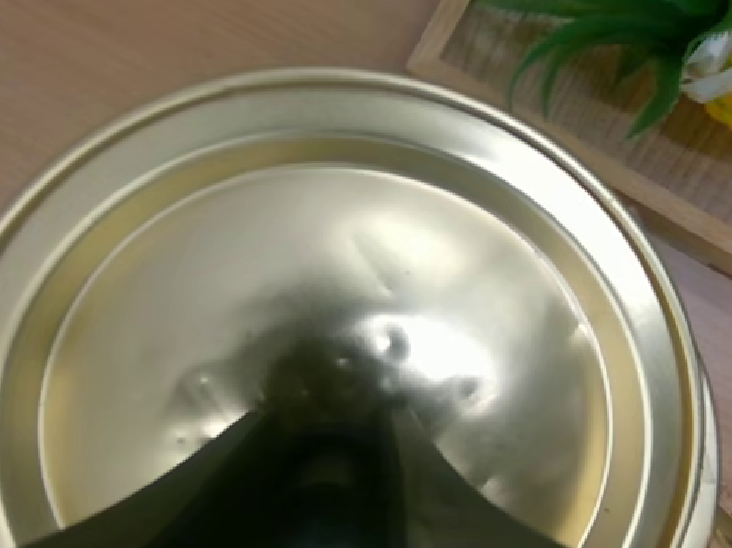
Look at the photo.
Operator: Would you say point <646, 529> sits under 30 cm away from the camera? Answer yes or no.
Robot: yes
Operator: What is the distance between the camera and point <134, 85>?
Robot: about 20.8 cm
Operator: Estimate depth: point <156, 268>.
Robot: about 13.5 cm
